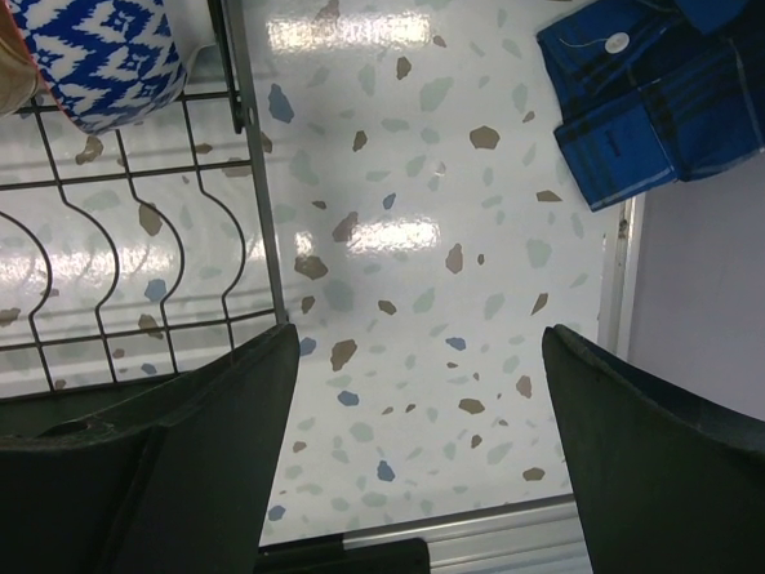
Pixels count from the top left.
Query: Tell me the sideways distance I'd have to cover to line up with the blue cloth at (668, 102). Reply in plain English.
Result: It comes to 5.5 inches right.
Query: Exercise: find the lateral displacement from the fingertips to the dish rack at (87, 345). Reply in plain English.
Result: Something like 8.3 inches left.
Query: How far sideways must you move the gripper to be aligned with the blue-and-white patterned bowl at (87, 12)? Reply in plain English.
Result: For the blue-and-white patterned bowl at (87, 12): 4.3 inches left.
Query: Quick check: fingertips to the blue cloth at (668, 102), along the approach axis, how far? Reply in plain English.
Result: Close to 6.8 inches.
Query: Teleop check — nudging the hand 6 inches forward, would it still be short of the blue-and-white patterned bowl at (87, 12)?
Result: No
